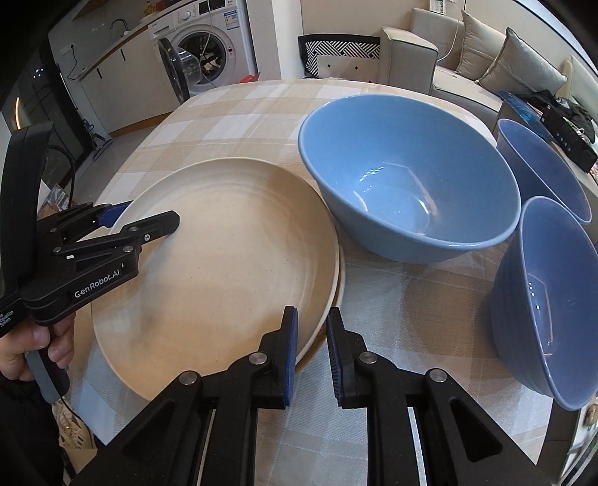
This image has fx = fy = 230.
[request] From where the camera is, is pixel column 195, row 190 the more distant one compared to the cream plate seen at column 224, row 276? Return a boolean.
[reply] true
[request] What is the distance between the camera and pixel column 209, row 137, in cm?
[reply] Roughly 30 cm from the viewpoint.
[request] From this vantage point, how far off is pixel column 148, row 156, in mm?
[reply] Maybe 300 mm.
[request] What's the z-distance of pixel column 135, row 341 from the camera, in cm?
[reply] I'd say 13 cm.
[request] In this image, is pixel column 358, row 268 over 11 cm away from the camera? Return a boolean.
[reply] true
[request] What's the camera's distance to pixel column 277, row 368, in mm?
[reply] 74 mm from the camera.
